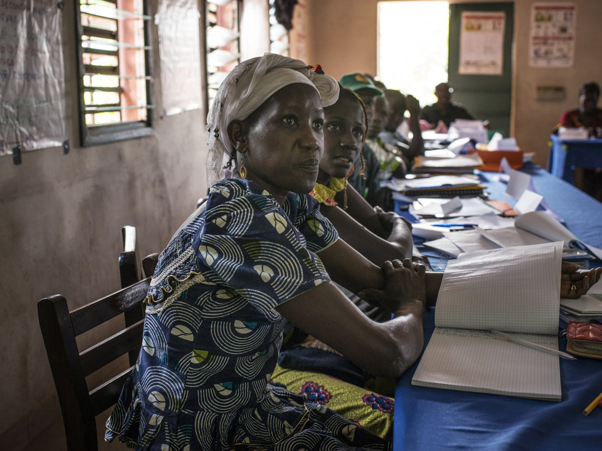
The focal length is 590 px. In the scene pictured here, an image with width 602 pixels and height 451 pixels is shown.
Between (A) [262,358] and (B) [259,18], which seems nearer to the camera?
(A) [262,358]

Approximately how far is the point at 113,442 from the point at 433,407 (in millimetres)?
1689

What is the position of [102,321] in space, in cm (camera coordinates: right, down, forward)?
(-38, 18, 112)

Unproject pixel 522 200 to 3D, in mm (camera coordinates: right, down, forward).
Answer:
(862, -96, 2287)

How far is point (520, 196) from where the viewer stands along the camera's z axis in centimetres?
252

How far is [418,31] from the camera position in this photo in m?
8.35

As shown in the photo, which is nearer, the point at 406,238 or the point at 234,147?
the point at 234,147

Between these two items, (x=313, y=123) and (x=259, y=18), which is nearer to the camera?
(x=313, y=123)

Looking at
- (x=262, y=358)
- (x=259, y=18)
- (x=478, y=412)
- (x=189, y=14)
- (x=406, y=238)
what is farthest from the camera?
(x=259, y=18)

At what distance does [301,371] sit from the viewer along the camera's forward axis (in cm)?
134

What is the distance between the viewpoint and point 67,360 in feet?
3.28

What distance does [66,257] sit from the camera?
2.38 metres

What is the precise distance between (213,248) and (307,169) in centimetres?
32

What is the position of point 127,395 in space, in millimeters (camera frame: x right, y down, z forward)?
(-326, 319, 1101)

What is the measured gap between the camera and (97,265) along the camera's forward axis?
8.60ft

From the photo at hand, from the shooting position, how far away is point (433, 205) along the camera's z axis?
243 cm

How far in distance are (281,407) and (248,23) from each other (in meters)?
4.68

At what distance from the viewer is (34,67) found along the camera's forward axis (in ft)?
7.19

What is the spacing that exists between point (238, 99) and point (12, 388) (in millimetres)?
1506

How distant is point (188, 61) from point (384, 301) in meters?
2.96

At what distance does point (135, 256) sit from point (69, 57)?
1494 millimetres

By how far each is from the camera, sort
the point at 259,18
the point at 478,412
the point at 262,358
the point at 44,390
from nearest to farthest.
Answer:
the point at 478,412
the point at 262,358
the point at 44,390
the point at 259,18

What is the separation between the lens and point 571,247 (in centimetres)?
166
